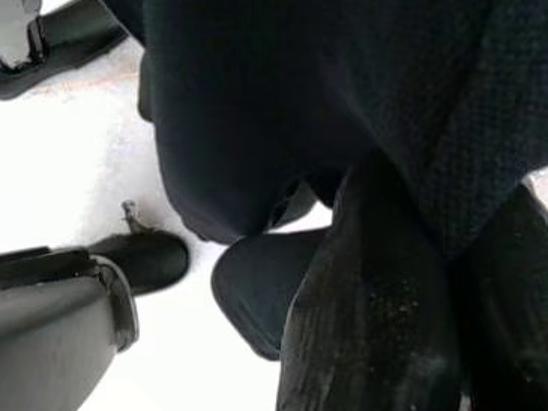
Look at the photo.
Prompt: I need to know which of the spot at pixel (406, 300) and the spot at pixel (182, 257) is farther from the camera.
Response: the spot at pixel (182, 257)

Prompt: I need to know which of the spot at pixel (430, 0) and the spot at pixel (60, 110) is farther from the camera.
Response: the spot at pixel (60, 110)

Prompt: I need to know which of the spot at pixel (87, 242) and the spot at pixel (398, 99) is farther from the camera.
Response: the spot at pixel (87, 242)

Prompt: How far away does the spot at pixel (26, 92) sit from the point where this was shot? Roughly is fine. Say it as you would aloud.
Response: sixty-eight centimetres

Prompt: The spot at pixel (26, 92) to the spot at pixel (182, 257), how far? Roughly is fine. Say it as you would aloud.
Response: twenty-five centimetres

